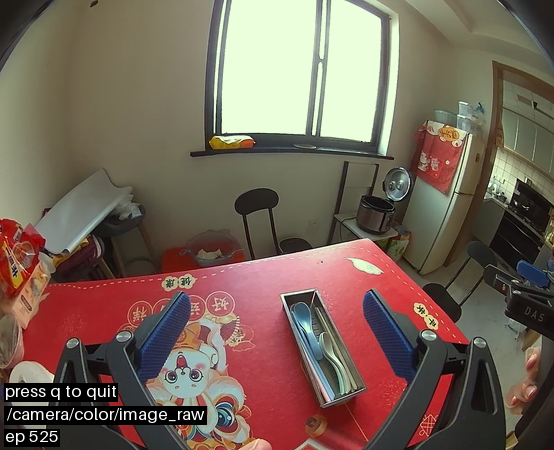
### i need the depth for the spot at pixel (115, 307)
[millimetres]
430 mm.

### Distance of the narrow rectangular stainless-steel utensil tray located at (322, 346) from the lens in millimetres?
393 mm.

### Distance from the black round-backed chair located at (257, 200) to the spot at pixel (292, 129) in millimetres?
643 mm.

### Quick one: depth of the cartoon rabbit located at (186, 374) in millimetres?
333 mm.

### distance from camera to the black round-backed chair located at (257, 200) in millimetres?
1069 mm.

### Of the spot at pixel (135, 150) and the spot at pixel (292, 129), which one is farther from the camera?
The spot at pixel (292, 129).

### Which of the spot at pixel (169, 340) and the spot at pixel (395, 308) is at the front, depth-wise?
The spot at pixel (169, 340).

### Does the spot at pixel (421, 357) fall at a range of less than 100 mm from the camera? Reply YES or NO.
YES.

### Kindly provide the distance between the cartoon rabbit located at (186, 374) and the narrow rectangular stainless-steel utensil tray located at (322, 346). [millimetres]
290 mm.

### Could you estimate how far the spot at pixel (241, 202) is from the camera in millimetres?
1027 mm.

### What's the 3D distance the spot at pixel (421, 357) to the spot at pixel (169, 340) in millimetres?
107 mm.

